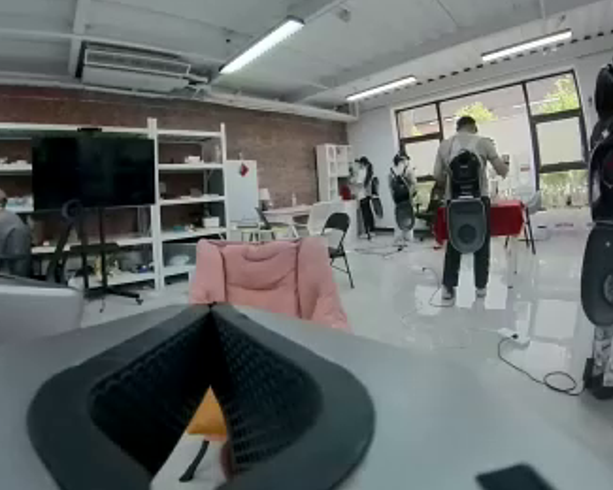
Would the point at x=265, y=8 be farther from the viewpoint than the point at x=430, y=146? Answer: No
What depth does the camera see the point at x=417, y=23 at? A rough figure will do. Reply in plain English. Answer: I'd say 2.8 m.
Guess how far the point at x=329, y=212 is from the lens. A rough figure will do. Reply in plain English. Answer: It's roughly 4.5 m from the lens.
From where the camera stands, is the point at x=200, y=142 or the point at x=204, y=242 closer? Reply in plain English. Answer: The point at x=204, y=242 is closer.
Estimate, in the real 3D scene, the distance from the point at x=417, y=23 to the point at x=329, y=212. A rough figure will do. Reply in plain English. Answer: roughly 2.8 m
